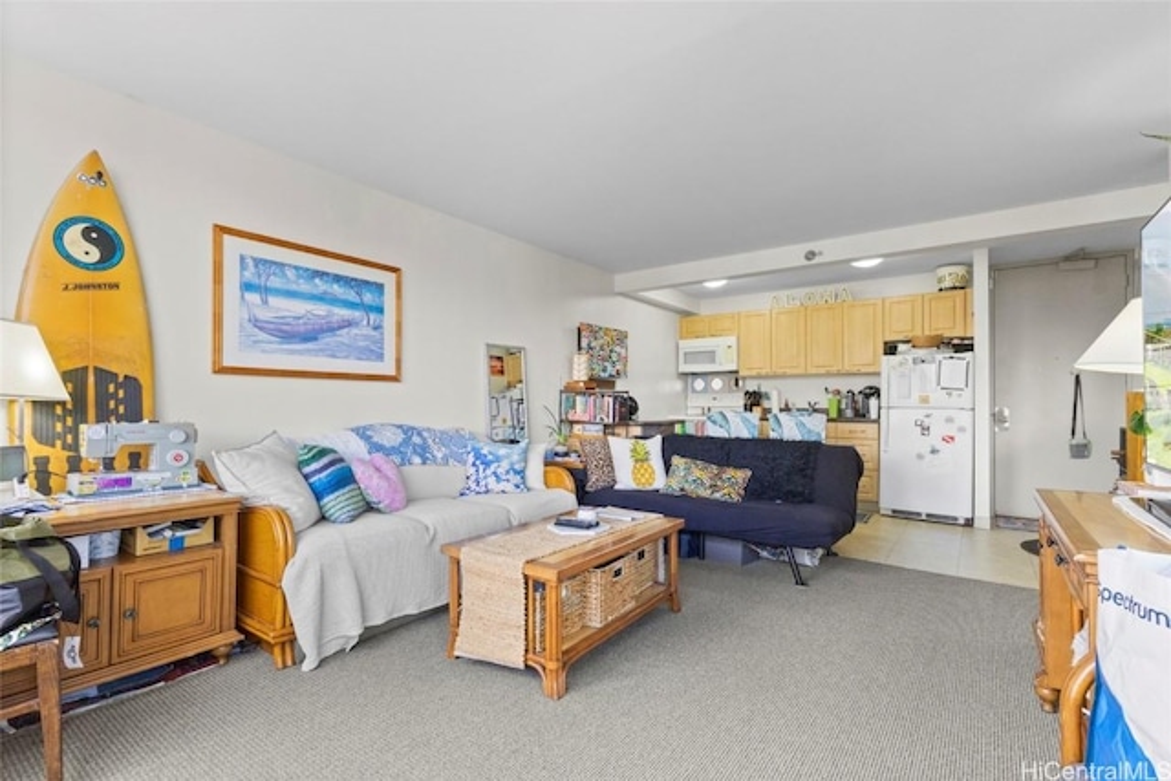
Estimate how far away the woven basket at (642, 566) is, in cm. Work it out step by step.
Endpoints: (644, 545), (644, 591)
True size ≈ 22.2 cm
Size in pixels = 591 - 545 = 46 px
Focal length ≈ 570 px
Depth = focal length * true size / size in pixels = 570 * 22.2 / 46 = 275.1 cm
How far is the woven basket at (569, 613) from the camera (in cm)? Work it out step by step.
Endpoints: (538, 582), (538, 652)
True size ≈ 27.5 cm
Size in pixels = 652 - 582 = 70 px
Depth = focal length * true size / size in pixels = 570 * 27.5 / 70 = 223.9 cm
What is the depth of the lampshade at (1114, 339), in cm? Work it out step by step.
Endpoints: (1135, 297), (1135, 375)
True size ≈ 32.4 cm
Size in pixels = 375 - 297 = 78 px
Depth = focal length * true size / size in pixels = 570 * 32.4 / 78 = 236.8 cm
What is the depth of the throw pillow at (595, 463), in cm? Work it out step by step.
Endpoints: (593, 435), (601, 489)
True size ≈ 40.1 cm
Size in pixels = sqrt((601 - 593)^2 + (489 - 435)^2) = 55 px
Depth = focal length * true size / size in pixels = 570 * 40.1 / 55 = 415.6 cm
